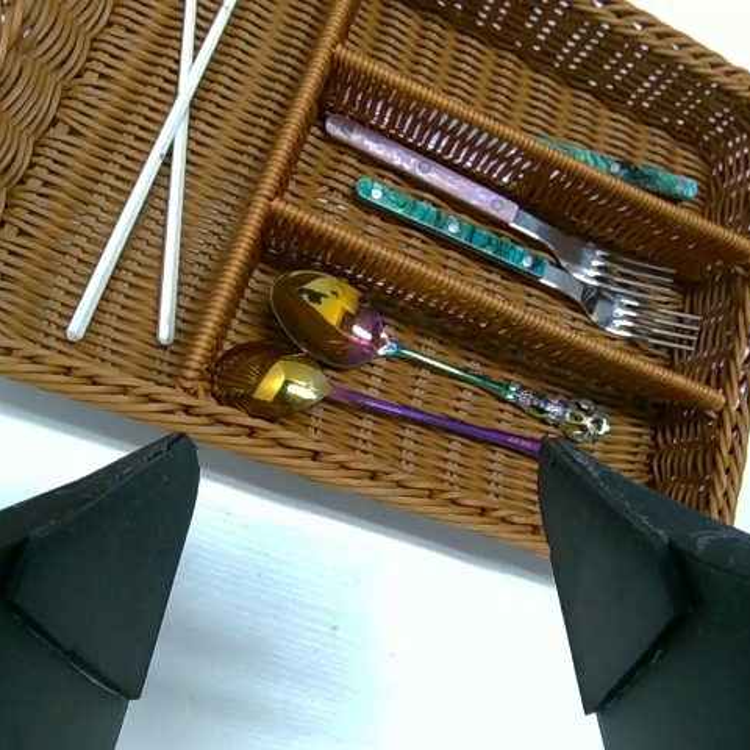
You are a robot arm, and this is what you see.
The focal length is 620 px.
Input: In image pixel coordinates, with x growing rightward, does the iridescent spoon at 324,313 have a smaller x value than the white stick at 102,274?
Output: no
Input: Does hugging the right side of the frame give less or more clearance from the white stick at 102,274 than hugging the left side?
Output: more
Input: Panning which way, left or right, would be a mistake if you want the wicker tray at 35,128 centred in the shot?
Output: right
